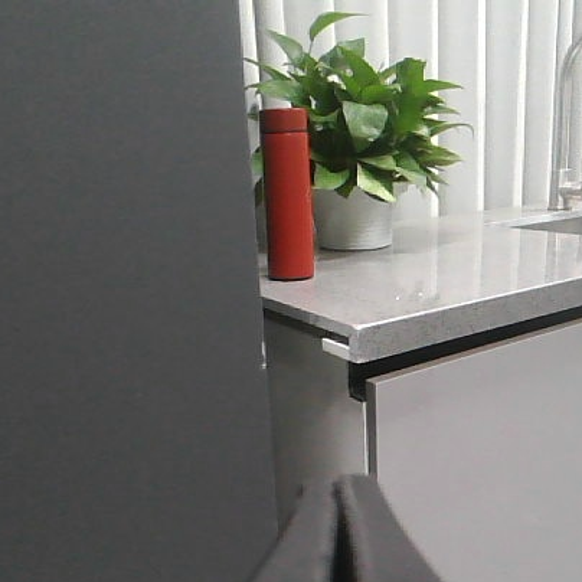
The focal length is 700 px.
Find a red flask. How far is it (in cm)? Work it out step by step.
Position in the image: (284, 126)
Opposite edges: (283, 108), (292, 278)
Span in the image = √((292 - 283)² + (278 - 108)²) = 170 px
Actual span ≈ 22.0 cm
Depth = focal length · actual span / span in the image = 700 · 22.0 / 170 = 90.6 cm
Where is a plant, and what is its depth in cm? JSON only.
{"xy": [373, 118], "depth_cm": 103.5}
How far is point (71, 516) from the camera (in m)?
0.503
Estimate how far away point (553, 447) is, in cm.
99.8
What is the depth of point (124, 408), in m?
0.514
